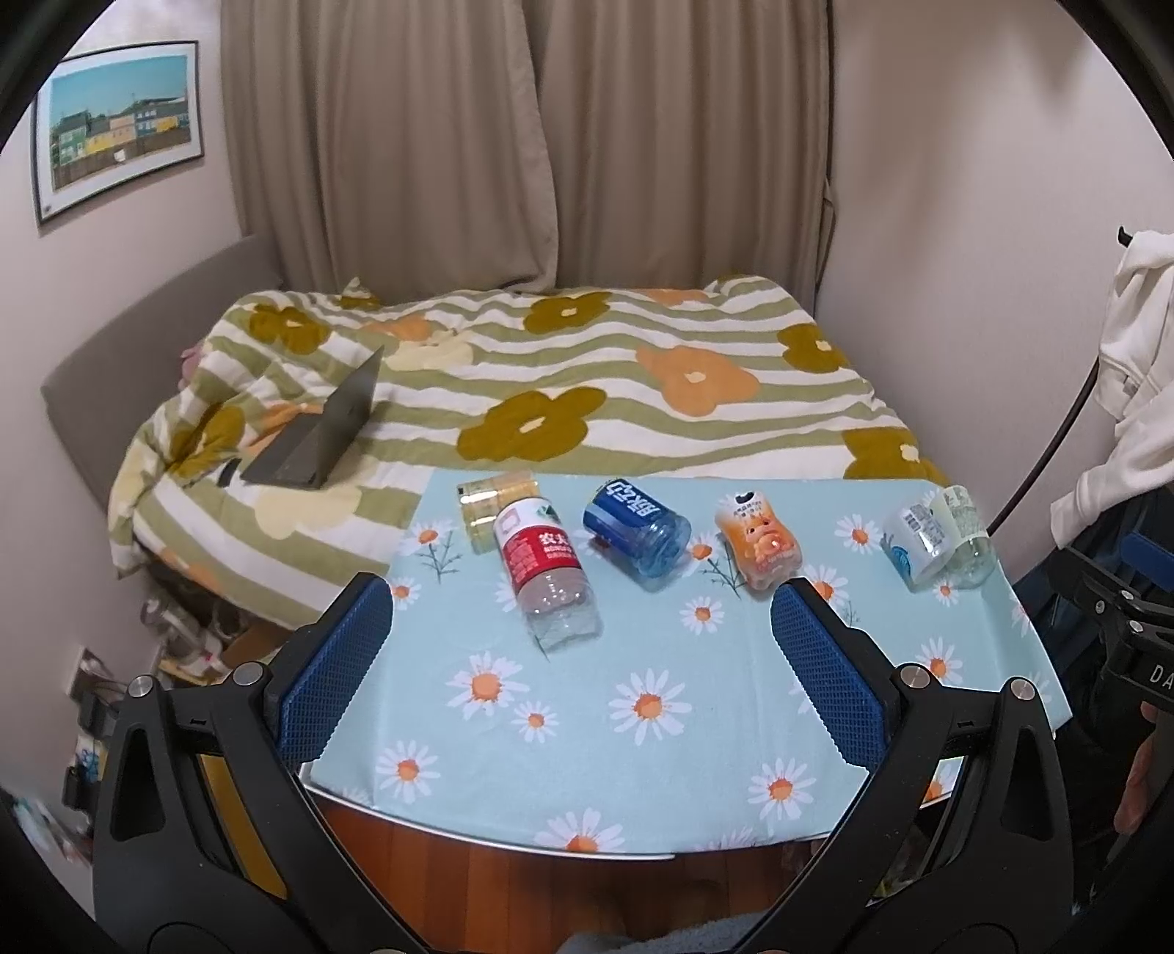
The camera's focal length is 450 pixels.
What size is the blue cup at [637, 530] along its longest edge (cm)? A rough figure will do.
My estimate is 11 cm.
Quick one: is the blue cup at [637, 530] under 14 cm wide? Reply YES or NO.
YES
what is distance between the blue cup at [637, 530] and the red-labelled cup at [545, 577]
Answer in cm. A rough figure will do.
It comes to 9 cm.
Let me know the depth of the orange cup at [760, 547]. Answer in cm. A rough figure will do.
Maybe 37 cm.
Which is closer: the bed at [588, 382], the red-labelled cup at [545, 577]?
Looks like the red-labelled cup.
